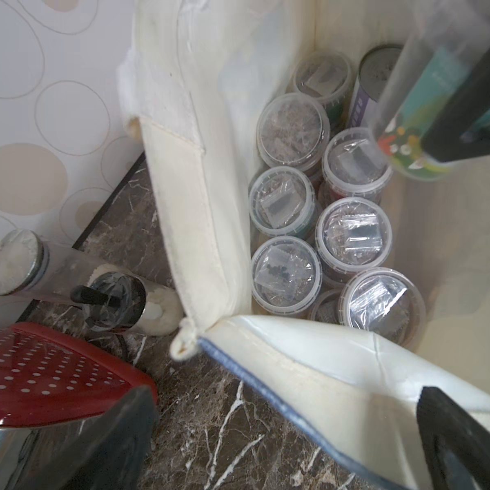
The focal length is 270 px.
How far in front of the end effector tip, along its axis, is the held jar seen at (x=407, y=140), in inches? 2.7 inches
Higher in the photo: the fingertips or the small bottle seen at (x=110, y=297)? the small bottle seen at (x=110, y=297)
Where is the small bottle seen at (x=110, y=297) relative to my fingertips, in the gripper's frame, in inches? left 7.6 inches, down 3.8 inches, forward 7.1 inches
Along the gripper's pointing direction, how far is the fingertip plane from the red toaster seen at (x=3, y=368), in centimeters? 12.0 centimeters
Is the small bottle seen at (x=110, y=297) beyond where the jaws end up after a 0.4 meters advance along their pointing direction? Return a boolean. false
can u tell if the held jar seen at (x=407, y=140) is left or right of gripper right
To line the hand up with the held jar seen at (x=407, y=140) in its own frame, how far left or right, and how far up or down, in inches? right 2.1 inches, up 2.8 inches
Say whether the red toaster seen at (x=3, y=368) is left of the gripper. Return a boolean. true
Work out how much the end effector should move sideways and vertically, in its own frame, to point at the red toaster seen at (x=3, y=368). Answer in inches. left 10.6 inches, down 5.1 inches
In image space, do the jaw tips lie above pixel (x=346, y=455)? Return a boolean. true
